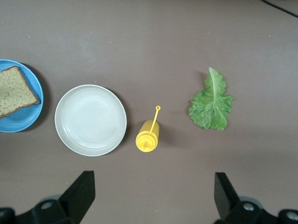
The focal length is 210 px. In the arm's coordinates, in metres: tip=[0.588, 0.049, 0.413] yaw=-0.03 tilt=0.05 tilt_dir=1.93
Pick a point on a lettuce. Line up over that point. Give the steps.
Lettuce: at (211, 104)
Where the gripper would land: (167, 112)
Gap right in the image ≈ 0.120 m
Gap up in the image ≈ 0.024 m
Image right, in the arm's axes = (cos(yaw), sin(yaw)) = (cos(-0.03), sin(-0.03)) = (1.000, -0.030)
Image up, in the arm's axes = (-sin(yaw), cos(yaw)) = (0.030, 1.000)
Move = gap right * image right + gap up * image up = 0.120 * (1.000, -0.030) + 0.024 * (0.030, 1.000) = (0.121, 0.020) m
Goal = tip + move = (0.588, 0.049) + (0.121, 0.020) = (0.709, 0.069) m
Length of the move = sqrt(0.121^2 + 0.020^2) = 0.123 m
Lined up already (within 0.02 m)? 0.123 >= 0.02, so no
